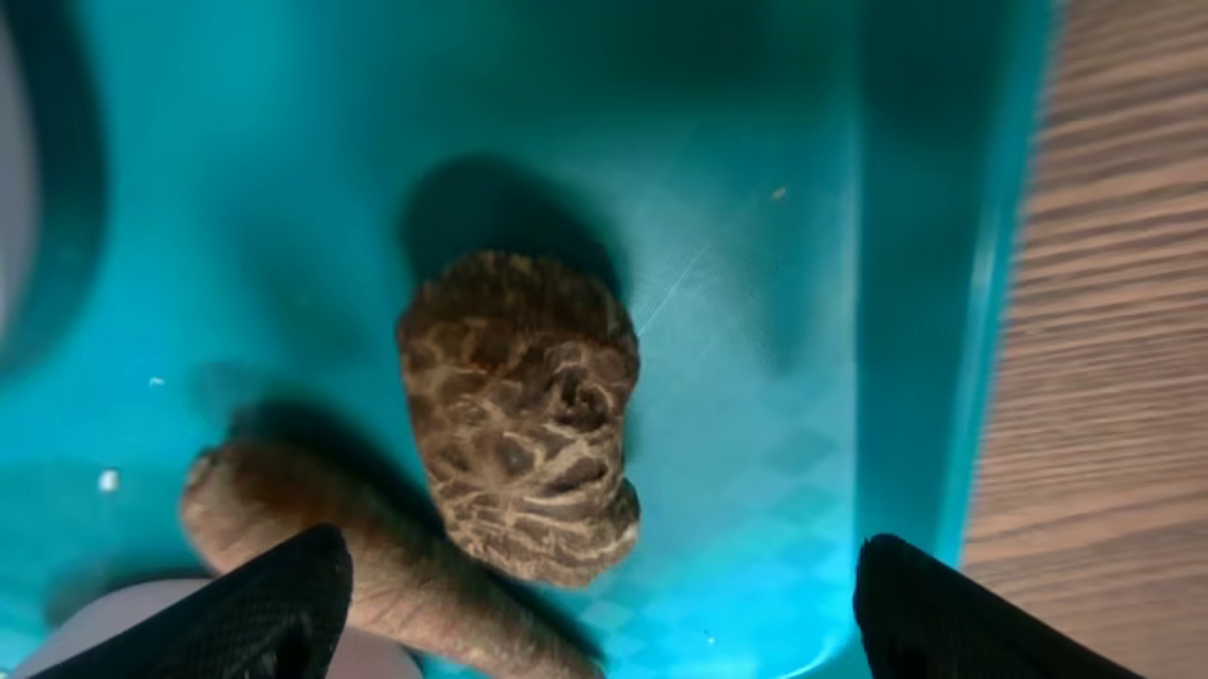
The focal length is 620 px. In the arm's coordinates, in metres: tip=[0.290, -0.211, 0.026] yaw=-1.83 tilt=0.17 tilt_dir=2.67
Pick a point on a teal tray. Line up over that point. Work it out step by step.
Teal tray: pixel (774, 142)
Going straight down, the gripper lands at: (600, 535)
Gap right in the picture ≈ 0.022 m
Gap up in the picture ≈ 0.056 m
Picture right, in the arm's axes = (cos(yaw), sin(yaw)) = (cos(-1.83), sin(-1.83)) = (-0.256, -0.967)
Picture up, in the arm's axes = (-sin(yaw), cos(yaw)) = (0.967, -0.256)
Move = gap right · picture right + gap up · picture up = 0.022 · (-0.256, -0.967) + 0.056 · (0.967, -0.256) = (0.049, -0.036) m
New position = tip + move = (0.290, -0.211) + (0.049, -0.036) = (0.339, -0.247) m
Length of the move = √(0.049² + (-0.036)²) = 0.061 m
Lined up before the move (within 0.02 m)? 0.061 ≥ 0.02, so no
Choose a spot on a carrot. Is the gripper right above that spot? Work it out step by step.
Carrot: pixel (267, 489)
Going straight down, the gripper lands at: (600, 535)
Gap right in the picture ≈ -0.059 m
Gap up in the picture ≈ -0.002 m
Picture right, in the arm's axes = (cos(yaw), sin(yaw)) = (cos(-1.83), sin(-1.83)) = (-0.256, -0.967)
Picture up, in the arm's axes = (-sin(yaw), cos(yaw)) = (0.967, -0.256)
Move = gap right · picture right + gap up · picture up = -0.059 · (-0.256, -0.967) + (-0.002) · (0.967, -0.256) = (0.013, 0.058) m
New position = tip + move = (0.290, -0.211) + (0.013, 0.058) = (0.303, -0.153) m
Length of the move = √(0.013² + 0.058²) = 0.059 m
Lined up (within 0.02 m)? 0.059 ≥ 0.02, so no
